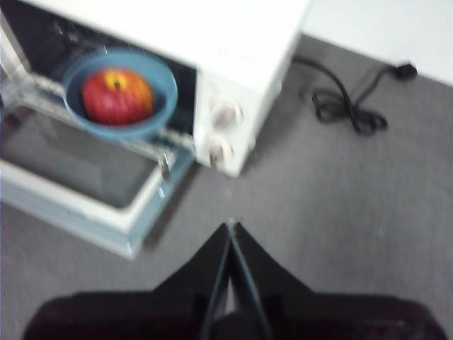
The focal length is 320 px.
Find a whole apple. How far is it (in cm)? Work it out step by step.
Location: (118, 96)
Endpoints: (81, 97), (153, 97)
Apparent size = 153 - 81 = 72 px
True size ≈ 7.4 cm
Distance from the camera = focal length · true size / apparent size = 320 · 7.4 / 72 = 32.9 cm
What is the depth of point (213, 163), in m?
0.41
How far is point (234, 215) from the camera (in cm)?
44.9
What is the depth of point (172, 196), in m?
0.45
